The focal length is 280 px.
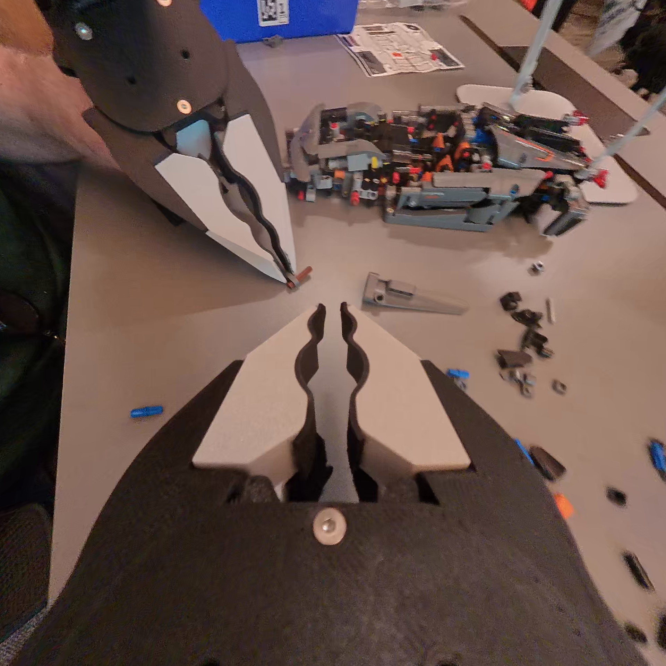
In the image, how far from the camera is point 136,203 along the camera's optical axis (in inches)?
9.48

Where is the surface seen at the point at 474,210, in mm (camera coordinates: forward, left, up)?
(250, -127, 109)

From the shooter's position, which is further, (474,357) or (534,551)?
(474,357)

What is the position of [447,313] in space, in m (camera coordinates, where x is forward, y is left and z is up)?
(0.224, -0.092, 0.016)

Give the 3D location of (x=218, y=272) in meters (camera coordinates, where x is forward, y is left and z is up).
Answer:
(0.219, 0.090, 0.047)

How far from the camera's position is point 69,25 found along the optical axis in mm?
123

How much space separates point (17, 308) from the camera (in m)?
0.173

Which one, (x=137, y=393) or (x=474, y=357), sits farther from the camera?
(x=474, y=357)

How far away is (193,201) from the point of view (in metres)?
0.167

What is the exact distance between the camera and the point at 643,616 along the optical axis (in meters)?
0.150

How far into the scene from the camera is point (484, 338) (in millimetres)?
218

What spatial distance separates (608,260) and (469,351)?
0.624ft

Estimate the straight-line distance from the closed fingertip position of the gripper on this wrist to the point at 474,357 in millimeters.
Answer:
125

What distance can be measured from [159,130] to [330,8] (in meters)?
0.430

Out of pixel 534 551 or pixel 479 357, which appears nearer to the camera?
pixel 534 551

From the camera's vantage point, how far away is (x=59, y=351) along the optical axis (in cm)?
20.1

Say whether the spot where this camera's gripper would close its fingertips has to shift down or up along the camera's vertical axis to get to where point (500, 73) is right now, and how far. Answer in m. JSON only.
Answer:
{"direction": "up", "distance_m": 0.377}

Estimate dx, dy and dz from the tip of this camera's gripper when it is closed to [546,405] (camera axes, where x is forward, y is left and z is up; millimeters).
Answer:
(46, -151, -66)

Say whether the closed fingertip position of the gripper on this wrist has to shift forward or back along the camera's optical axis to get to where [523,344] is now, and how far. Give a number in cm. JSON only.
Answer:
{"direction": "forward", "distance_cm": 6.3}

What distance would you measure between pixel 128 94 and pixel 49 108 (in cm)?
10.5

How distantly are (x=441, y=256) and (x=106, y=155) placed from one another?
26.4 centimetres

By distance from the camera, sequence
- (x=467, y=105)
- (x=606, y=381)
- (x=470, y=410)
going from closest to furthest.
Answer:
(x=470, y=410), (x=606, y=381), (x=467, y=105)

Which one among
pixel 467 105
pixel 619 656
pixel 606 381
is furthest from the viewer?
pixel 467 105

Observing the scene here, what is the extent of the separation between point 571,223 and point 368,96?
0.282 metres

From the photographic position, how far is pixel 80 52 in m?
0.127

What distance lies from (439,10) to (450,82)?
260 millimetres

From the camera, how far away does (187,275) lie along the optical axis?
0.215 metres
